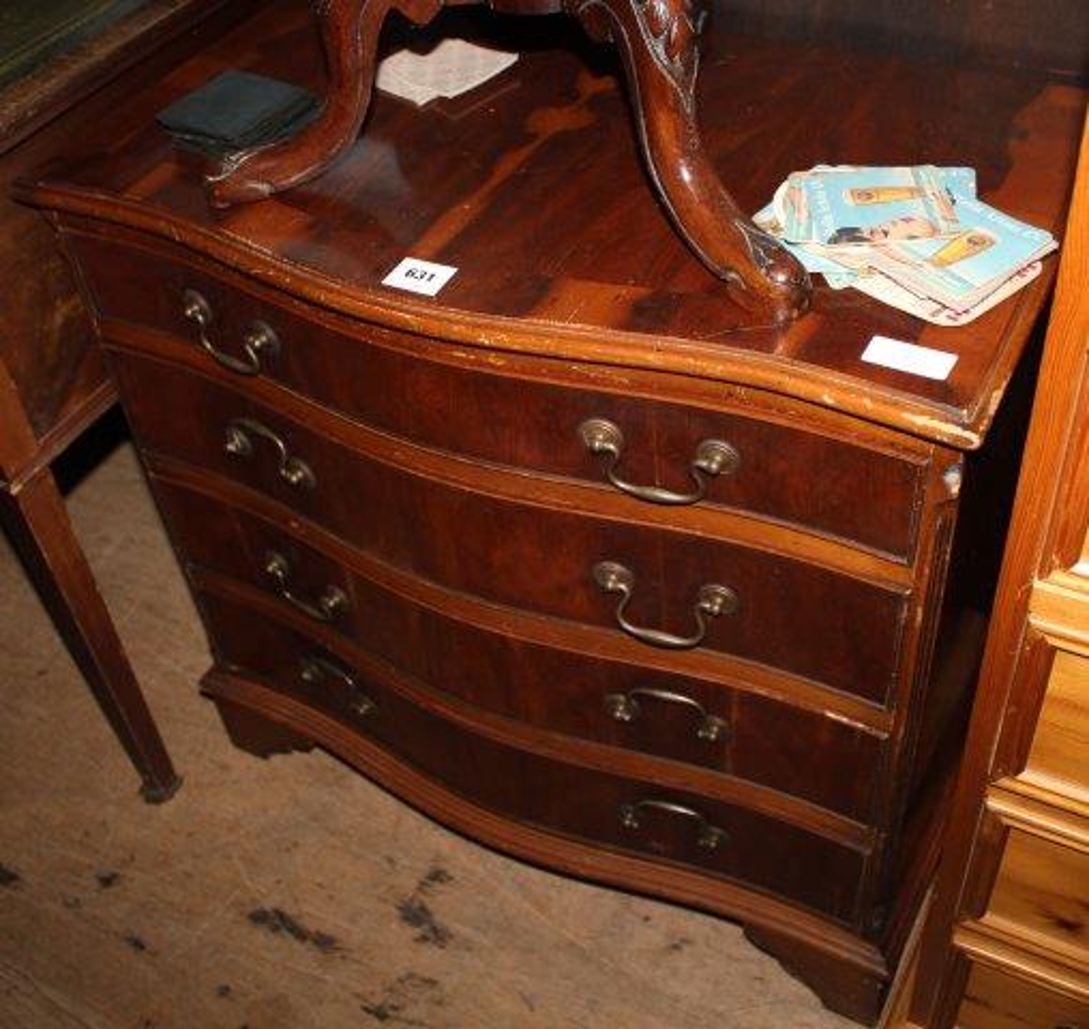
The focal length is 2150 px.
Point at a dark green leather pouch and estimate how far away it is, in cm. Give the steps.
Pixel: (239, 112)
Opposite edges: (159, 123), (318, 101)
Apparent size = √((318 − 159)² + (123 − 101)²) = 161 px
True size ≈ 12.9 cm
Distance = focal length × true size ÷ apparent size = 2150 × 12.9 ÷ 161 = 172.3 cm
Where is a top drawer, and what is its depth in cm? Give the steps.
Pixel: (521, 404)
Opposite edges: (84, 275), (914, 513)
Apparent size = √((914 − 84)² + (513 − 275)²) = 863 px
True size ≈ 63.9 cm
Distance = focal length × true size ÷ apparent size = 2150 × 63.9 ÷ 863 = 159.2 cm
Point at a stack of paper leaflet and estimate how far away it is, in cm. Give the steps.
Pixel: (907, 239)
Opposite edges: (768, 204), (1038, 269)
Apparent size = √((1038 − 768)² + (269 − 204)²) = 278 px
True size ≈ 20.0 cm
Distance = focal length × true size ÷ apparent size = 2150 × 20.0 ÷ 278 = 154.7 cm
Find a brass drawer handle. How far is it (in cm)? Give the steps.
Pixel: (699, 466)
Opposite edges: (584, 444), (729, 474)
Apparent size = √((729 − 584)² + (474 − 444)²) = 148 px
True size ≈ 10.7 cm
Distance = focal length × true size ÷ apparent size = 2150 × 10.7 ÷ 148 = 155.4 cm
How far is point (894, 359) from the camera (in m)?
1.464
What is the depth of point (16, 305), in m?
1.800
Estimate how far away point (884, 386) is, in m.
1.441
